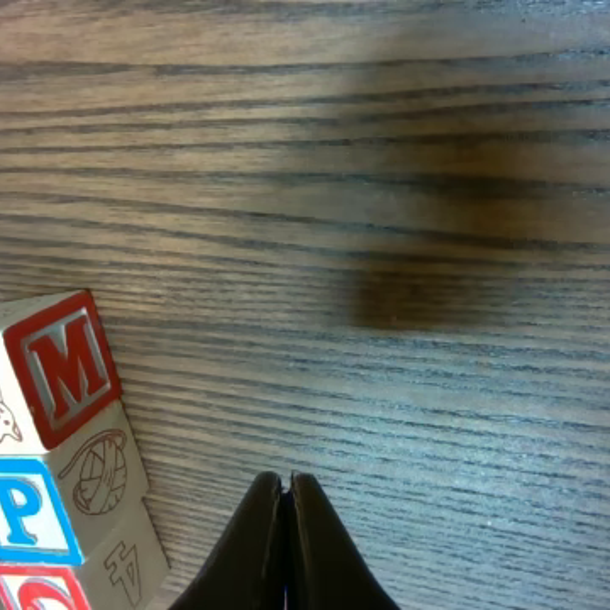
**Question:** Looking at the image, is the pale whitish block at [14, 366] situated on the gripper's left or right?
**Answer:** That's left.

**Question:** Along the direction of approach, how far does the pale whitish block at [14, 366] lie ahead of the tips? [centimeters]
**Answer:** 2.8 cm more.

